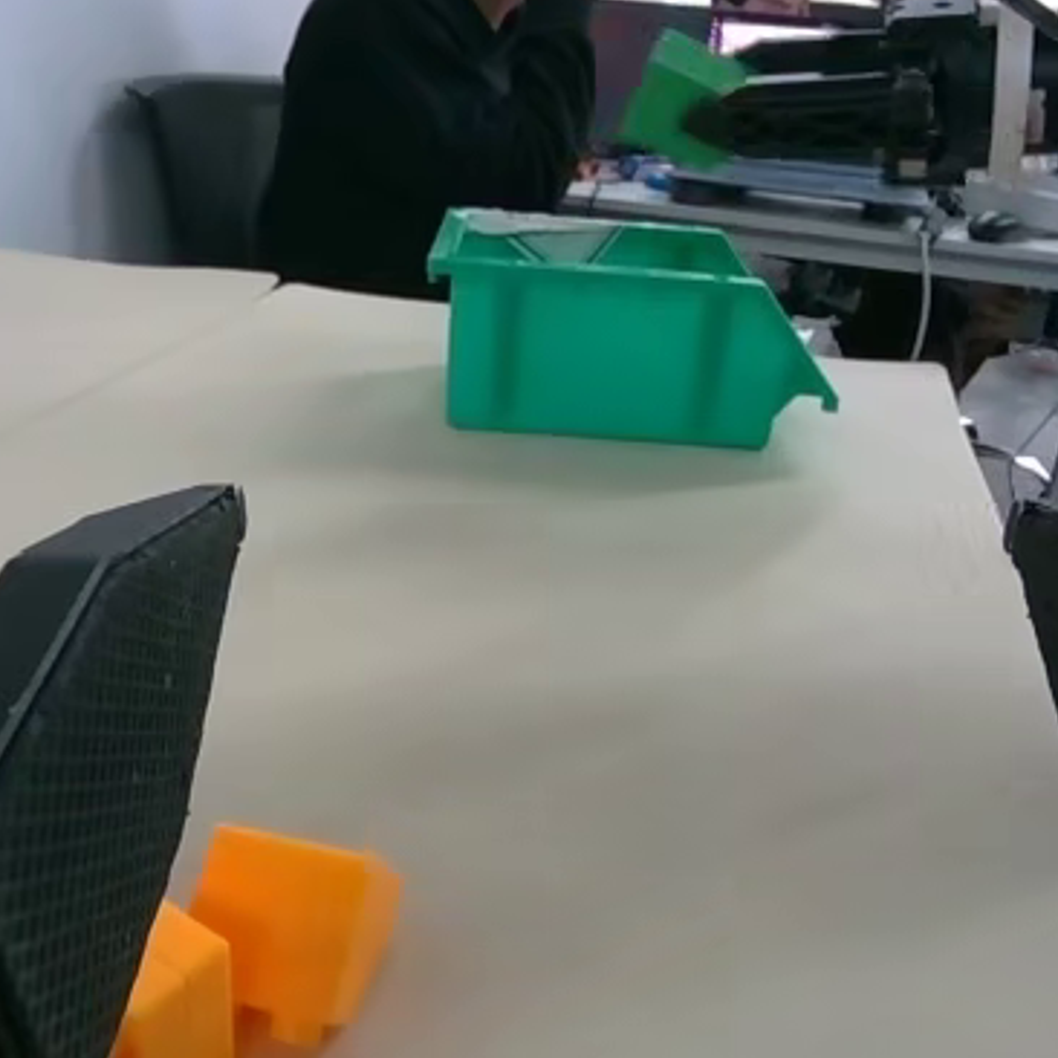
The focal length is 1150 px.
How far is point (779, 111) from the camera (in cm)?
39.0
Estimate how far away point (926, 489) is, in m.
0.50
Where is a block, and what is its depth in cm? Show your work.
Pixel: (689, 91)
Edges: (667, 157), (707, 45)
Apparent size = sqrt((707 - 667)^2 + (157 - 45)^2) = 119 px
Actual size: about 4.3 cm
Depth = focal length * actual size / apparent size = 1150 * 4.3 / 119 = 41.6 cm
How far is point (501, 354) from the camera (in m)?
0.49
